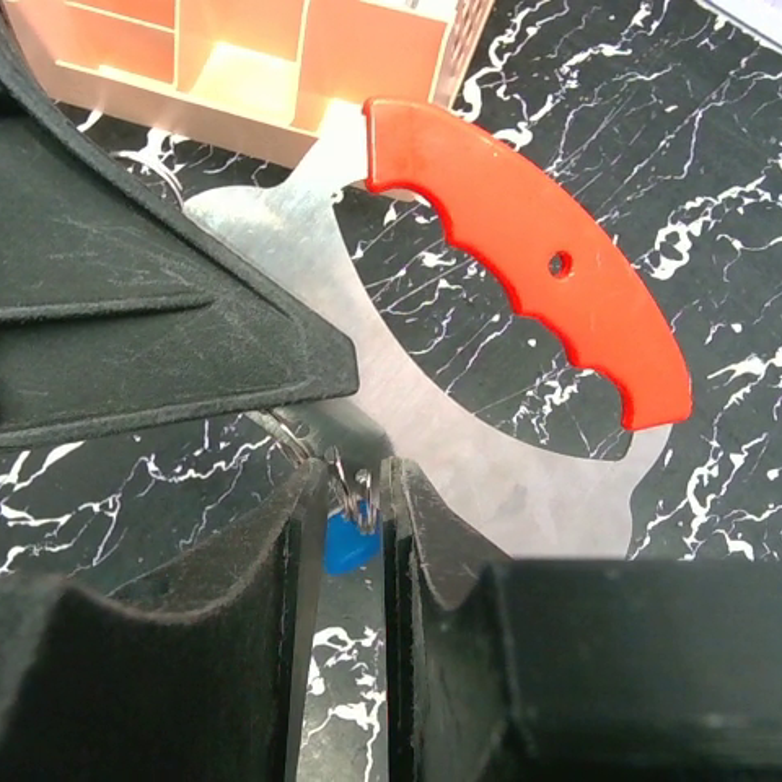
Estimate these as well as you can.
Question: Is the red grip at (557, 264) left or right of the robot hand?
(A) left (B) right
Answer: (B) right

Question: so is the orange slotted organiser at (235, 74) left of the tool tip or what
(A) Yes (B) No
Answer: (A) Yes

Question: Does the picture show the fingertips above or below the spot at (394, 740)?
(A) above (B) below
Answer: (A) above

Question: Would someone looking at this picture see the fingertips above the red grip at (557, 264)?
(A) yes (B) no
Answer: (B) no

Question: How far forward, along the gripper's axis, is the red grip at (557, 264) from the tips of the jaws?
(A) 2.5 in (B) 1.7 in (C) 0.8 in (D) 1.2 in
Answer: (B) 1.7 in

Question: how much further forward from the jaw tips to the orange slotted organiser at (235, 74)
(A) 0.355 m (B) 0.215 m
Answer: (A) 0.355 m

